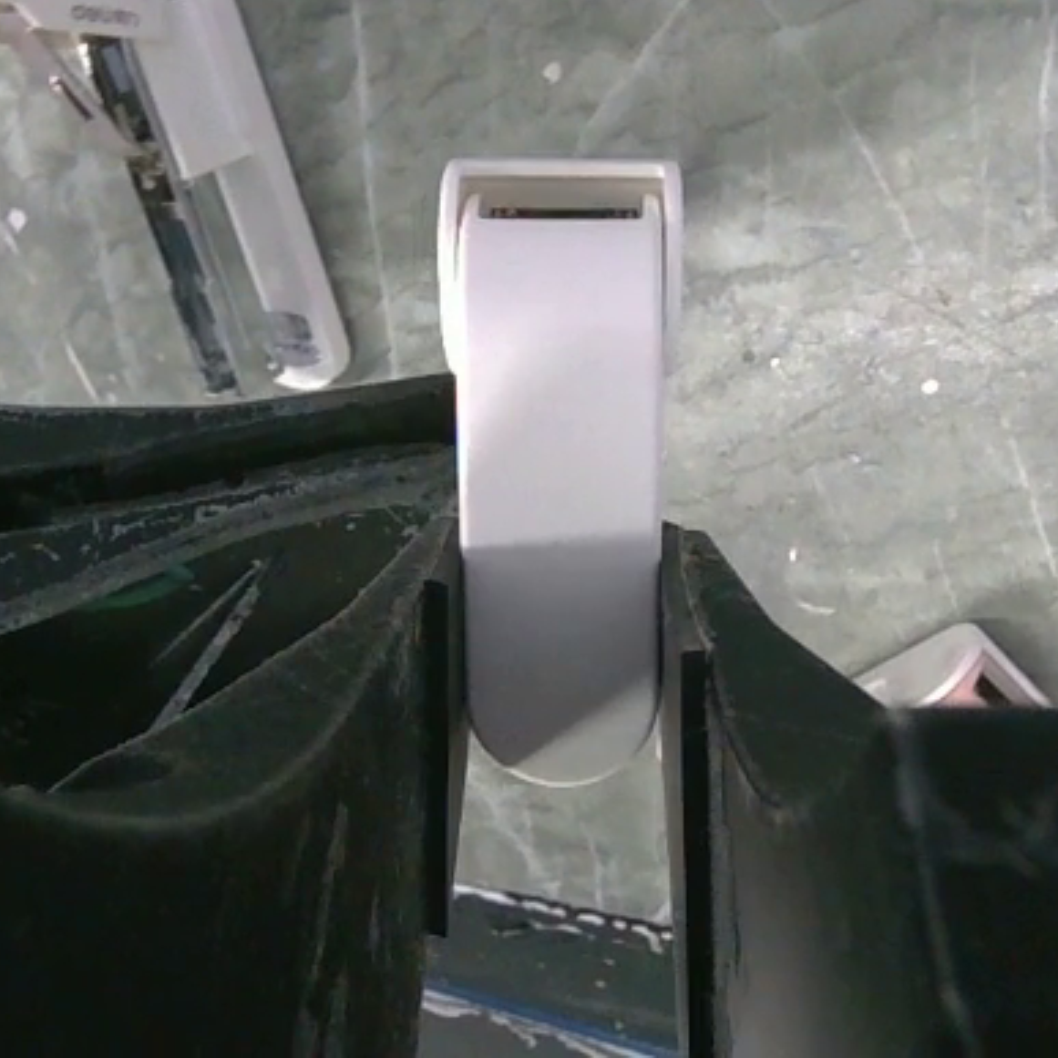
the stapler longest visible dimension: 7.3 cm
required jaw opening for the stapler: 2.2 cm
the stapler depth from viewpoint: 12.7 cm
